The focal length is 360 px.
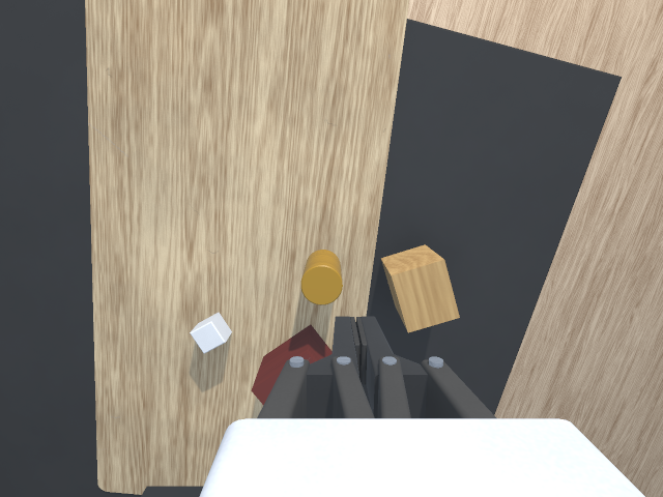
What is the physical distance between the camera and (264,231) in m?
0.28

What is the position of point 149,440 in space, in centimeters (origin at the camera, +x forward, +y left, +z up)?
(31.7, 15.9, -16.8)

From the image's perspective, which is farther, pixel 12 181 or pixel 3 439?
pixel 3 439

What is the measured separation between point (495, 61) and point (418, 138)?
74mm

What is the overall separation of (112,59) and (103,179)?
3.33 inches

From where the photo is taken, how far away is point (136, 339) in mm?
298

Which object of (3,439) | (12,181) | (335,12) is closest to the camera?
(335,12)

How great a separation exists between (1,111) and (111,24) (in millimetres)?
104

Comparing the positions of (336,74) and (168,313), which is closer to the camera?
(336,74)

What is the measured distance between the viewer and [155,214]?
277 millimetres

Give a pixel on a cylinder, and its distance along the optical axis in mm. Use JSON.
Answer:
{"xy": [322, 278], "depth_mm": 236}

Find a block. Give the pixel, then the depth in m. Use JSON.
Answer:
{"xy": [421, 288], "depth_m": 0.239}

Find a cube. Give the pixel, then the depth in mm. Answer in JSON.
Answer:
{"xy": [210, 332], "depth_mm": 276}

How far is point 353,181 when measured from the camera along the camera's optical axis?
27.2cm

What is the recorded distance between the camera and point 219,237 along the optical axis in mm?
281

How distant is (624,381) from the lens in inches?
51.10

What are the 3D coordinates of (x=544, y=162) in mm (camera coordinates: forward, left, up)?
(271, -159, 65)

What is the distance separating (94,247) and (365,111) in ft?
0.76

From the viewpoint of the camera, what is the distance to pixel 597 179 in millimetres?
1152

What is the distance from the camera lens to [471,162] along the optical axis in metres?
0.27
